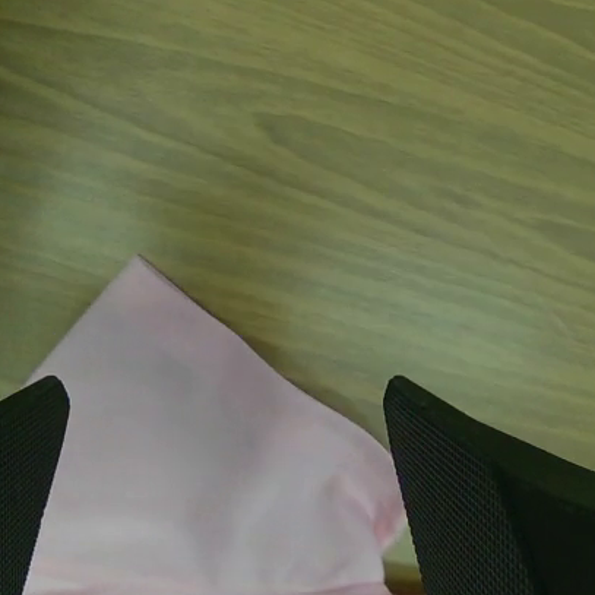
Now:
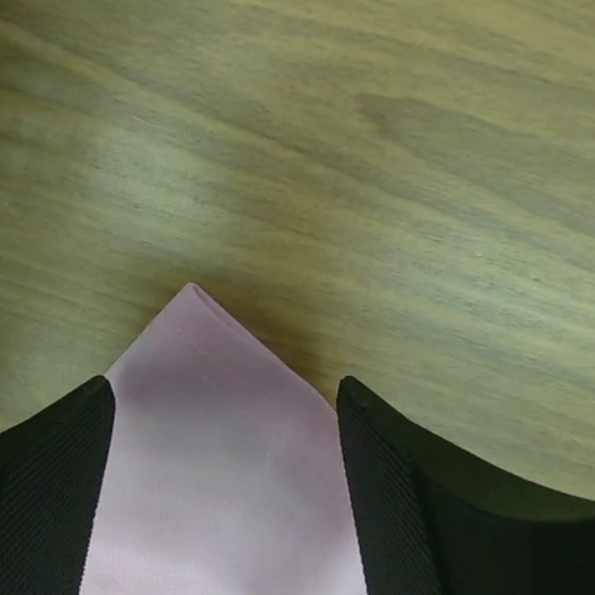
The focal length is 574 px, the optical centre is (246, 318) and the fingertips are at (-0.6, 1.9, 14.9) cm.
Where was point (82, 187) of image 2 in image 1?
[49, 184]
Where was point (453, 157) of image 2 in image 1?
[326, 156]
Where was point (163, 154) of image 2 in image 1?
[111, 157]
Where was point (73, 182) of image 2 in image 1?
[42, 180]
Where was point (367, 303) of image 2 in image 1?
[282, 279]
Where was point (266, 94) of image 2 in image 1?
[188, 113]
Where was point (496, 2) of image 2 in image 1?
[347, 48]
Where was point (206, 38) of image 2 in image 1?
[142, 73]
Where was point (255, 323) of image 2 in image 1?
[189, 288]
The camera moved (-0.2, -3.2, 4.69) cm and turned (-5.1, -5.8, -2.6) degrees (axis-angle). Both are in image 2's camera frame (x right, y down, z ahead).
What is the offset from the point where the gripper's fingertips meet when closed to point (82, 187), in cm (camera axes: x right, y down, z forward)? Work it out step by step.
In image 1: (49, 184)
Lens distortion: small
Corrected for the turn = (49, 184) rotated by (5.1, 5.8, 2.6) degrees = (115, 126)
Shift in y = 126 − 187 = -61 px
Pixels from centre = 126 − 318 = -192 px
Depth = (focal length × move down − pixels from centre × move ahead) ÷ shift = (574 × (-3.2) − (-192) × 4.69) ÷ (-61) = (-1836.8 − (-900.48)) ÷ (-61) = -936.32 ÷ (-61) = 15.3 cm
Right of the camera = (x − centre x) × depth ÷ focal length = (82 − 246) × 15.3 ÷ 574 = -4.4 cm
Down from the camera = (y − centre y) × depth ÷ focal length = (187 − 318) × 15.3 ÷ 574 = -3.5 cm
Offset = (right, down, depth) − fingertips = (-4.4, -3.5, 15.3) − (-0.6, 1.9, 14.9) = (-3.8, -5.4, 0.4) cm
Between the fingers? no
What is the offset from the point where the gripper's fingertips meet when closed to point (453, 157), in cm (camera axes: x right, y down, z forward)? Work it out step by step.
In image 1: (326, 156)
Lens distortion: small
Corrected for the turn = (326, 156) rotated by (5.1, 5.8, 2.6) degrees = (399, 101)
Shift in y = 101 − 157 = -56 px
Pixels from centre = 101 − 318 = -217 px
Depth = (focal length × move down − pixels from centre × move ahead) ÷ shift = (574 × (-3.2) − (-217) × 4.69) ÷ (-56) = (-1836.8 − (-1017.73)) ÷ (-56) = -819.07 ÷ (-56) = 14.6 cm
Right of the camera = (x − centre x) × depth ÷ focal length = (453 − 246) × 14.6 ÷ 574 = 5.3 cm
Down from the camera = (y − centre y) × depth ÷ focal length = (157 − 318) × 14.6 ÷ 574 = -4.1 cm
Offset = (right, down, depth) − fingertips = (5.3, -4.1, 14.6) − (-0.6, 1.9, 14.9) = (5.9, -6.0, -0.3) cm
Between the fingers? no
